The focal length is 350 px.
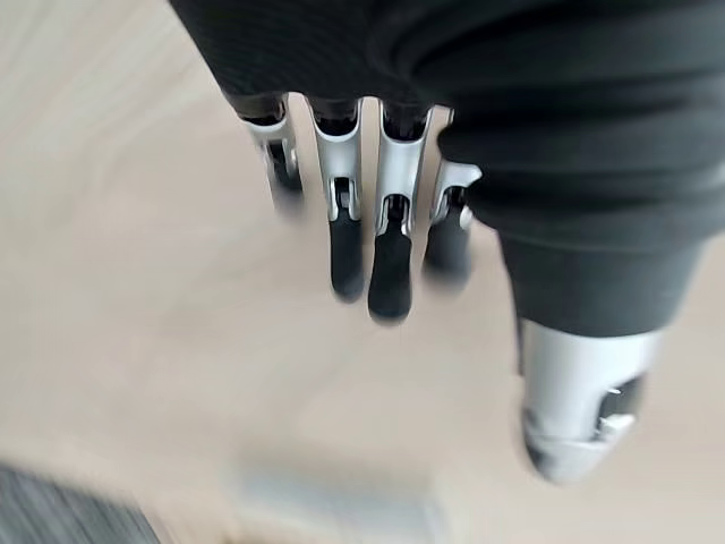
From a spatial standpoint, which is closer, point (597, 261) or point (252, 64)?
point (597, 261)

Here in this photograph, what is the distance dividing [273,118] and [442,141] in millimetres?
68

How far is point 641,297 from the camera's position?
53 mm

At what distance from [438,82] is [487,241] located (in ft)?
0.458

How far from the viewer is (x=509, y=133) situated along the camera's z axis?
0.051 meters

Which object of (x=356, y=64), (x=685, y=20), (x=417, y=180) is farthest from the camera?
(x=417, y=180)

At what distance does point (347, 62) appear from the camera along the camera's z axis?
68 millimetres

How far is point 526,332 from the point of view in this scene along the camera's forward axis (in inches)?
2.63

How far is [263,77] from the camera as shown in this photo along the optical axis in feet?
0.255

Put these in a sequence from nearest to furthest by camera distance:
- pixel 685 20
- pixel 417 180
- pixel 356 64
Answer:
pixel 685 20, pixel 356 64, pixel 417 180

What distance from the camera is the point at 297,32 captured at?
6.3 centimetres

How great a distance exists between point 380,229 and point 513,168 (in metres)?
0.104

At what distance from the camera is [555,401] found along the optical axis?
6.9cm

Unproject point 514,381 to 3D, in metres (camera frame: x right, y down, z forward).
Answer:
(0.085, 0.053, 0.210)

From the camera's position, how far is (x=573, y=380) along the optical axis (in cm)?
6.4

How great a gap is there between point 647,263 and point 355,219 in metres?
0.125

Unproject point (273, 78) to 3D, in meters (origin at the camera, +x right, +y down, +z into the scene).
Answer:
(-0.021, -0.046, 0.078)

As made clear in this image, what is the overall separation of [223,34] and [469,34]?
0.047 metres

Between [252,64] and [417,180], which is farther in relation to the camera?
[417,180]

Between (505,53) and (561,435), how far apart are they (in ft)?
0.226

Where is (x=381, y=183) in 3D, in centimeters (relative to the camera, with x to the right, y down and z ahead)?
(0.4, -4.5, 14.5)

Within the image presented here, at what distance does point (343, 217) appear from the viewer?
16.0cm
